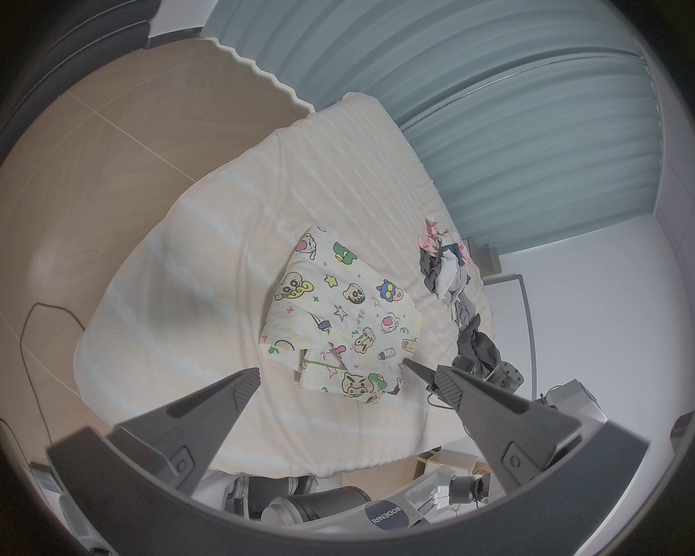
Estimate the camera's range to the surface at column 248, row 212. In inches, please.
9.5 inches
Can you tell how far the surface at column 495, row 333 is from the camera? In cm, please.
134.4 centimetres
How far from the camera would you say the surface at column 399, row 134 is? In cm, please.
89.1 centimetres
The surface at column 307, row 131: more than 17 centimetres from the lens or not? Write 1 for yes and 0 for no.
1
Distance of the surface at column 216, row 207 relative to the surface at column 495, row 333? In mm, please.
1942 millimetres
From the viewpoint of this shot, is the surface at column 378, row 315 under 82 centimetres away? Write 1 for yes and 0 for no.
1
